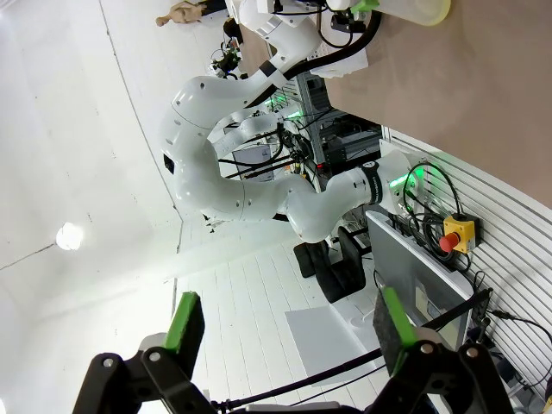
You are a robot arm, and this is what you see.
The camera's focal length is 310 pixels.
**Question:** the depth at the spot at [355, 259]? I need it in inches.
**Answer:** around 89 in

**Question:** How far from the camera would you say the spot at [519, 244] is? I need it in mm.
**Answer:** around 508 mm

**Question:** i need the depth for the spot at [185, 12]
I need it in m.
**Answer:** around 4.04 m

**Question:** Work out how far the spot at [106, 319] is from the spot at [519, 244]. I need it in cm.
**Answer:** around 392 cm

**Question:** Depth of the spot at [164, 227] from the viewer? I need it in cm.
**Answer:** around 489 cm

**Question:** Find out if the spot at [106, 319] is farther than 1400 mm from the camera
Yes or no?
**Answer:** yes

